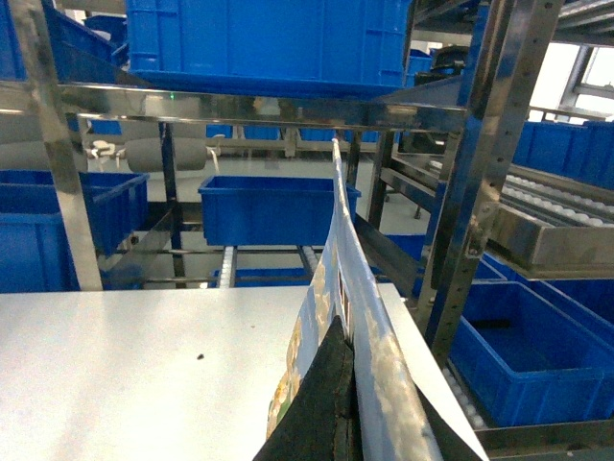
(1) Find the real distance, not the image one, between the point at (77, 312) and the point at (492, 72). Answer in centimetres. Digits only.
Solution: 79.6
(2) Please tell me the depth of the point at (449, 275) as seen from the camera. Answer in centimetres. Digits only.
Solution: 80.9
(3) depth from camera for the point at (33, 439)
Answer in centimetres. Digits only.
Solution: 43.2
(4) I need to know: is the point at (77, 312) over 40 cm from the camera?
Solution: Yes.
